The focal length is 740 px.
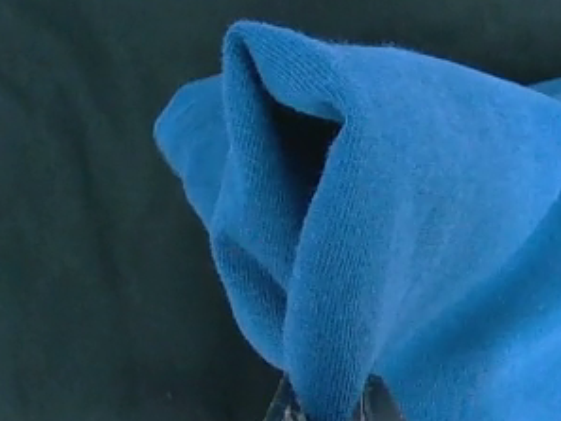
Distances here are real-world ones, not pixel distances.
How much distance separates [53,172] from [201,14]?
0.09 metres

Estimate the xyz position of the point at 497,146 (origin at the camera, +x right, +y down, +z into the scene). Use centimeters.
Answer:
(4.5, -1.3, 15.1)

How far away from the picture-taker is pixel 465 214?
0.453ft

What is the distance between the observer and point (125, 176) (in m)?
0.32

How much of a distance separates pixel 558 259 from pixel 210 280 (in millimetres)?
159

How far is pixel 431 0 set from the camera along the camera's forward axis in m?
0.29

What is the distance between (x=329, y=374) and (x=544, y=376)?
0.09 meters

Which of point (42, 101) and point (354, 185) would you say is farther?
point (42, 101)

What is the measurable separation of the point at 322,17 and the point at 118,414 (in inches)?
7.08

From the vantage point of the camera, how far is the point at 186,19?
12.49 inches

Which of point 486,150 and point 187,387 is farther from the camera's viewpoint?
point 187,387

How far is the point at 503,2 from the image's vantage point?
0.29 metres

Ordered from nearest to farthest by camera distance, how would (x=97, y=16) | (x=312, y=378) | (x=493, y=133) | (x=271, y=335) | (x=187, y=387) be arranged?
(x=312, y=378)
(x=271, y=335)
(x=493, y=133)
(x=187, y=387)
(x=97, y=16)

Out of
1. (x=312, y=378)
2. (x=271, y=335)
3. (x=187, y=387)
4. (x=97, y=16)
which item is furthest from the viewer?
(x=97, y=16)

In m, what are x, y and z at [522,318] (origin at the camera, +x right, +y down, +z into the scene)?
(0.055, 0.024, 0.163)

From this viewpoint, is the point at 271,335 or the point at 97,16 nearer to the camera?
the point at 271,335

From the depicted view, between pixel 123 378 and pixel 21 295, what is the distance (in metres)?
0.06

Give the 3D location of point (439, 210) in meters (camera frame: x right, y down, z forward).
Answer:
(0.028, 0.000, 0.130)

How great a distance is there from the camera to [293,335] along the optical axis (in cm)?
11.2

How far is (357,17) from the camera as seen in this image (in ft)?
0.98

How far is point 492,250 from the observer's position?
0.15 metres

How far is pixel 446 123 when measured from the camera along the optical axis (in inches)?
5.39

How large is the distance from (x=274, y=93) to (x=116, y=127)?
21.1cm
